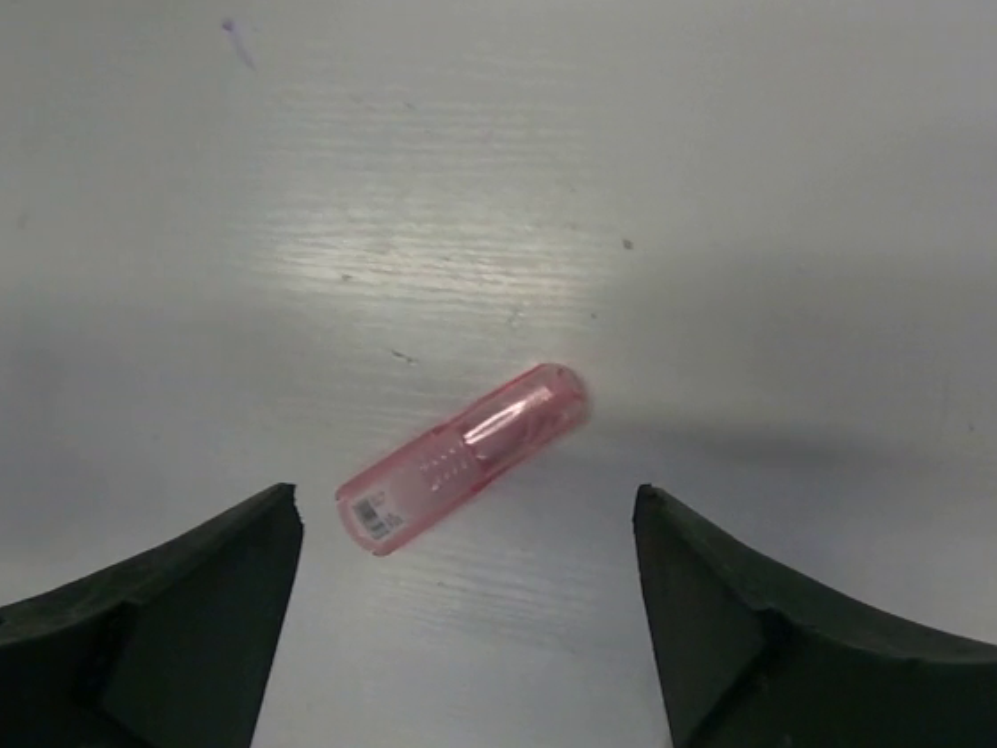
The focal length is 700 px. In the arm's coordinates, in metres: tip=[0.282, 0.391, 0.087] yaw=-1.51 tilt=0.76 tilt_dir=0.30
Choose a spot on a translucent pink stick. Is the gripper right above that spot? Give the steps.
Translucent pink stick: at (463, 456)
Spot straight below the gripper: (522, 449)
Offset right in the picture ~ -0.017 m
Offset up in the picture ~ -0.002 m
Picture right, in the arm's axes = (cos(yaw), sin(yaw)) = (cos(-1.51), sin(-1.51)) = (0.061, -0.998)
Picture up, in the arm's axes = (-sin(yaw), cos(yaw)) = (0.998, 0.061)
Move = offset right * picture right + offset up * picture up = -0.017 * (0.061, -0.998) + (-0.002) * (0.998, 0.061) = (-0.003, 0.017) m
Target = tip + move = (0.282, 0.391) + (-0.003, 0.017) = (0.279, 0.408) m
Distance to move = sqrt((-0.003)**2 + 0.017**2) = 0.017 m
Lined up (within 0.02 m)? 0.017 < 0.02, so yes
